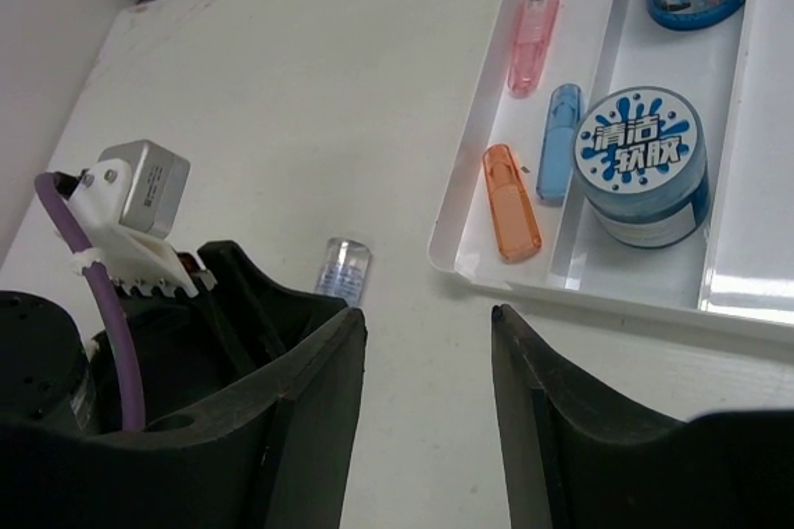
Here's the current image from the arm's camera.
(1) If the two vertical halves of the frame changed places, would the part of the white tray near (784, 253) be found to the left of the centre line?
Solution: yes
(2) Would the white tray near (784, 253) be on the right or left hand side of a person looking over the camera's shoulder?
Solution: right
